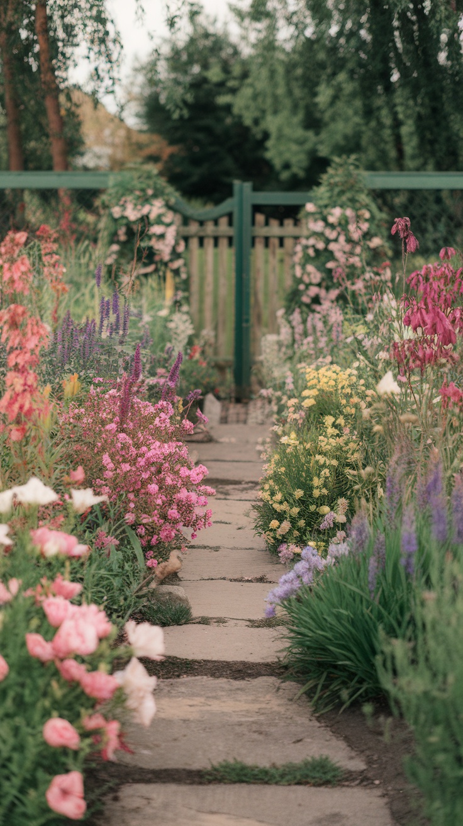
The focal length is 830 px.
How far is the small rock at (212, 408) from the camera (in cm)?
792.6
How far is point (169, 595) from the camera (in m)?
3.393
